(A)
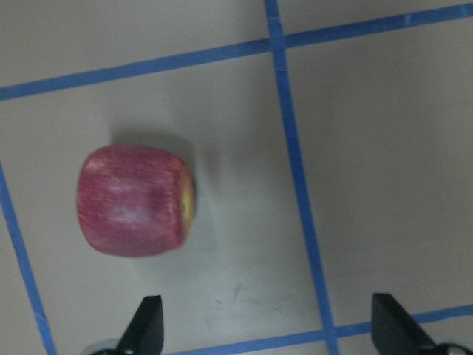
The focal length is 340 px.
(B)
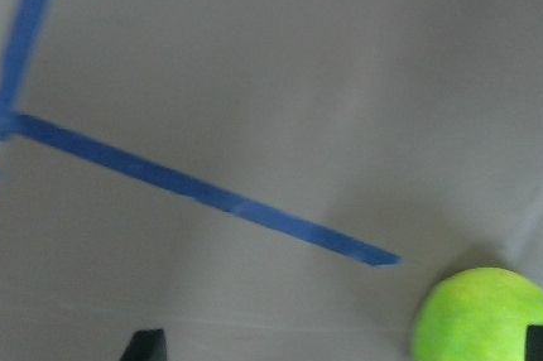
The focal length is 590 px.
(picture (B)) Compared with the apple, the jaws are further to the left in the image.
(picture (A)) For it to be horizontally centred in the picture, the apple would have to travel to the right.
